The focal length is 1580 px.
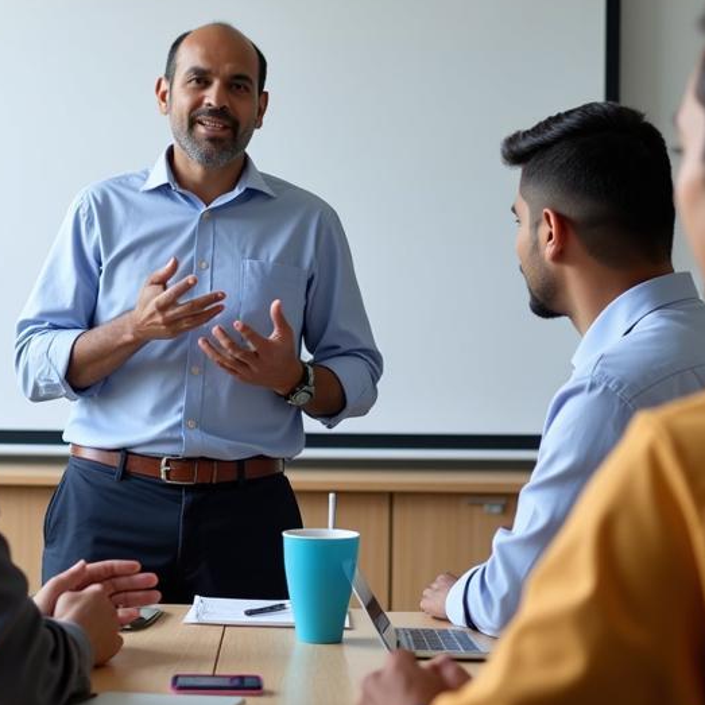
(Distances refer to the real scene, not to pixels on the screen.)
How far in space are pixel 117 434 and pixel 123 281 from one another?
0.35 metres

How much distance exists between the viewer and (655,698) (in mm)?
1127

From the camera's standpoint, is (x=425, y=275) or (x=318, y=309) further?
(x=425, y=275)

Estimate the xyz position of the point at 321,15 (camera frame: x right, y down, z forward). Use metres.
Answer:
(-0.09, -1.02, 4.75)

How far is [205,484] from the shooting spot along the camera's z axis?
3.13 meters

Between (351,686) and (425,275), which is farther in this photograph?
(425,275)

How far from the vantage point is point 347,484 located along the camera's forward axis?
4423 mm

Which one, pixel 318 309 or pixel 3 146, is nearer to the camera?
pixel 318 309

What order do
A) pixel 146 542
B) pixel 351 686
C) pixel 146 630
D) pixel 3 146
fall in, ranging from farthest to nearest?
pixel 3 146
pixel 146 542
pixel 146 630
pixel 351 686

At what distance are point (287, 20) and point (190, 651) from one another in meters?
3.04

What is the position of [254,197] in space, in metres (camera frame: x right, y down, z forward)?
(-0.21, -0.34, 3.41)

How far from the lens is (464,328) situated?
4828 millimetres

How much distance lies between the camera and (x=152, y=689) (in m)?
1.83

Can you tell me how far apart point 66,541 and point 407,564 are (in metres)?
1.50

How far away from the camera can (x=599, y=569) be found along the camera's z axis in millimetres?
1109

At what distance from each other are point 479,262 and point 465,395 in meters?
0.41

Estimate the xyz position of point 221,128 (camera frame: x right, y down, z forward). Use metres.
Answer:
(-0.27, -0.47, 3.29)

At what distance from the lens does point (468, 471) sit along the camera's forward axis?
15.6 ft

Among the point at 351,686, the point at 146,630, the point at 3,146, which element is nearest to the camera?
the point at 351,686

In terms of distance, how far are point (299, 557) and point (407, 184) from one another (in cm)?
287

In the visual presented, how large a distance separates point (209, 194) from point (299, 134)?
4.53ft

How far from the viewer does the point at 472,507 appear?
14.7 ft

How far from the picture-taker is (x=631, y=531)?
3.64 ft
